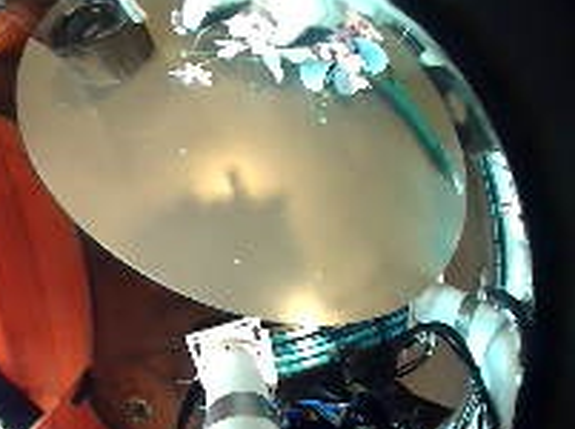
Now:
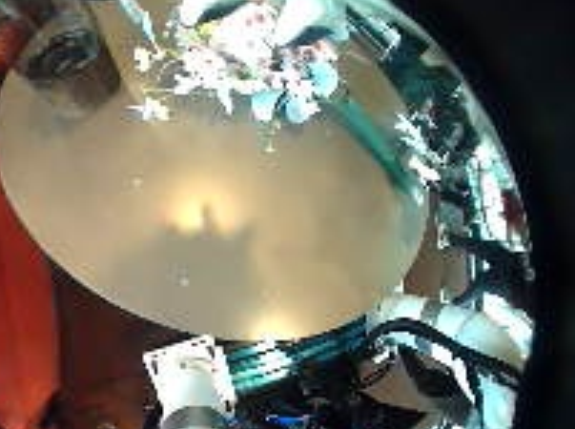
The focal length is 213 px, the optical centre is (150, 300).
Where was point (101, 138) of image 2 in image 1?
[136, 105]
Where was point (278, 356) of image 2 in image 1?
[319, 341]
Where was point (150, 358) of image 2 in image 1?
[193, 340]
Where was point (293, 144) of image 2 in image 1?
[343, 117]
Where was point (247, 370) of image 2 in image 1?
[286, 354]
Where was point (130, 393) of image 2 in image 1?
[163, 368]
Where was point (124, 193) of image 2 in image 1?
[165, 163]
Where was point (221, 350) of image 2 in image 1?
[267, 333]
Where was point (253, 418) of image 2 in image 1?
[290, 403]
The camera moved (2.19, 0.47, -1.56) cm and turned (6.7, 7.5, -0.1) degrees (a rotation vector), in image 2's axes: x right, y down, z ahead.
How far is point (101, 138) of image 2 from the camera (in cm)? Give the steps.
In image 1: (136, 105)
Lens distortion: too large to triangulate
Depth: about 25.6 cm
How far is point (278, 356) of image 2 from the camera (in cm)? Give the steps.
In image 1: (319, 341)
Lens distortion: too large to triangulate
Depth: about 35.6 cm
